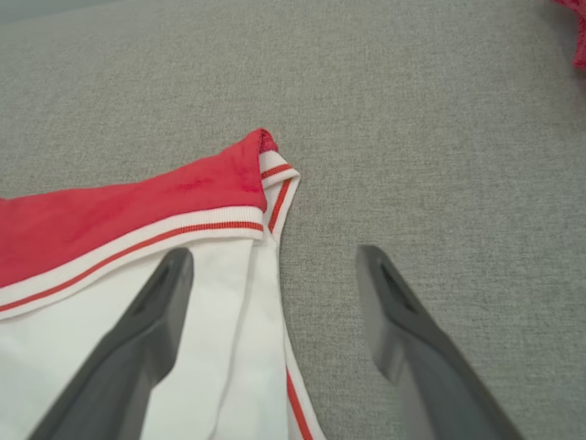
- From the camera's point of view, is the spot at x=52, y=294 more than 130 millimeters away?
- yep
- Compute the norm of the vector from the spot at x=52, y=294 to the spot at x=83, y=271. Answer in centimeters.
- 1.8 centimeters
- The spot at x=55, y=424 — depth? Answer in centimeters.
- 5.8 centimeters
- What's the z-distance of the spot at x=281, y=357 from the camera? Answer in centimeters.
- 16.8 centimeters
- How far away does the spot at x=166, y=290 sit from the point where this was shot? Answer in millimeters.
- 87 millimeters
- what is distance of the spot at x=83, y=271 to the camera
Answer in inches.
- 7.5 inches
